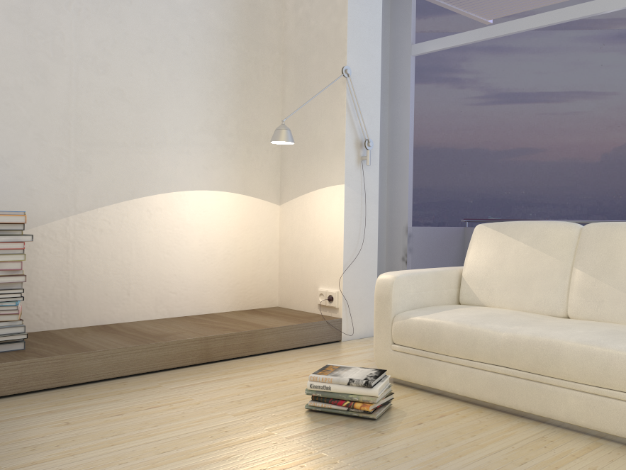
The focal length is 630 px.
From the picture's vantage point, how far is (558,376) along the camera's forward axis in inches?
102

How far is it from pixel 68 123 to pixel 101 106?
24cm

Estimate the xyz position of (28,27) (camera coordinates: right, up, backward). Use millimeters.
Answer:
(-1622, 1186, -3598)

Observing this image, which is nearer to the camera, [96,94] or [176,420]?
[176,420]

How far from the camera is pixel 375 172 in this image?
178 inches

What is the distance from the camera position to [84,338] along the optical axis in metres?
3.51

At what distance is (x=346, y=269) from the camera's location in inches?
172

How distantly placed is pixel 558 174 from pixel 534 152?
1.68 feet

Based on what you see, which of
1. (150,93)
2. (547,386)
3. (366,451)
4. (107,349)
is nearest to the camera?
(366,451)

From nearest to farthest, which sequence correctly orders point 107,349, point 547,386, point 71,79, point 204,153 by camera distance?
point 547,386 < point 107,349 < point 71,79 < point 204,153

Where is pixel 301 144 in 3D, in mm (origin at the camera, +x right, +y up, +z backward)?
(-84, 674, -4658)

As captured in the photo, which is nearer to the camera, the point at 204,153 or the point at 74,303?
the point at 74,303

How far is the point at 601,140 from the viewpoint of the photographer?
33.1 feet

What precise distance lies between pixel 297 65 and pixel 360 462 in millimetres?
3243

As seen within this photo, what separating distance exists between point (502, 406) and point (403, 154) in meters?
4.76

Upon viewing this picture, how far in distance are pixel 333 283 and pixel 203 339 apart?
113cm

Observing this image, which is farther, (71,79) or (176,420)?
(71,79)

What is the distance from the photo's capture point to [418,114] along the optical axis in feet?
34.4

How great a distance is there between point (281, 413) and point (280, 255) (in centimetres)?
220

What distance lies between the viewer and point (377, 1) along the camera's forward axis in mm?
4485

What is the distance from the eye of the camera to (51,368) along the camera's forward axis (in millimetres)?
3055

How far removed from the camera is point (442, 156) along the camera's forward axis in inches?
412

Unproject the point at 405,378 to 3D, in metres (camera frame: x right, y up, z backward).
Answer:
(0.47, -0.73, -3.19)
